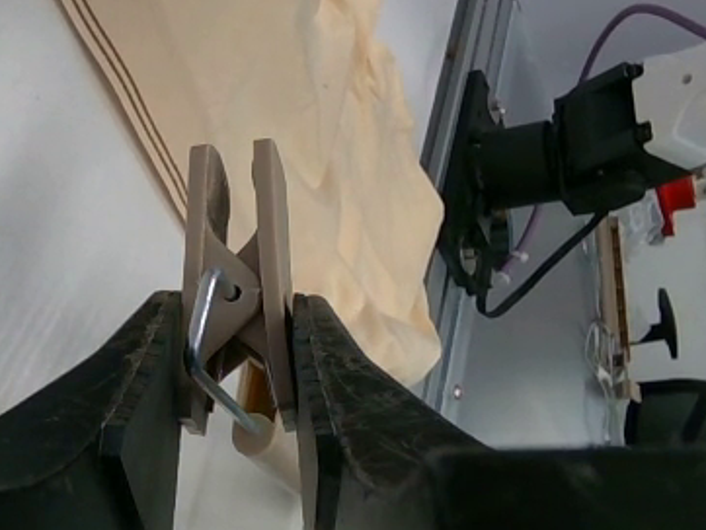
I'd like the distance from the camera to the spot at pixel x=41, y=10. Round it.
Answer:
The camera is 9 inches from the spot at pixel x=41, y=10.
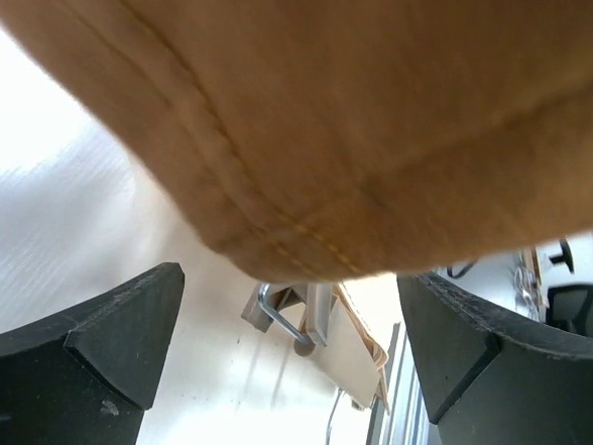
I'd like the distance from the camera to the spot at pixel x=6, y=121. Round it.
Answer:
The camera is 7 inches from the spot at pixel x=6, y=121.
